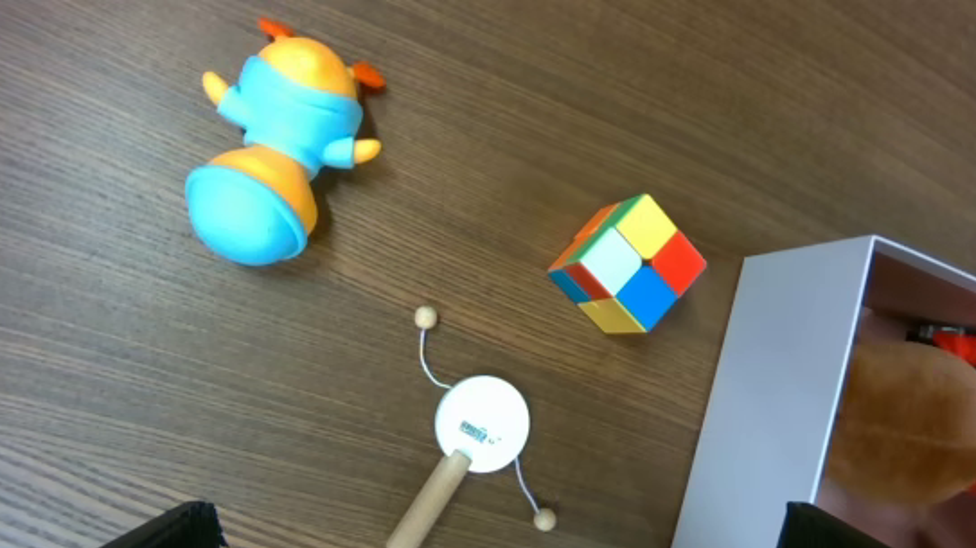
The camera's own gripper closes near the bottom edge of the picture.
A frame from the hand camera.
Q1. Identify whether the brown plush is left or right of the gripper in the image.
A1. Easy: right.

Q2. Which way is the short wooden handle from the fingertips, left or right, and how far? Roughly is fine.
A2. Approximately 3cm left.

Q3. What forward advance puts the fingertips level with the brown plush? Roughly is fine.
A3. 17cm forward.

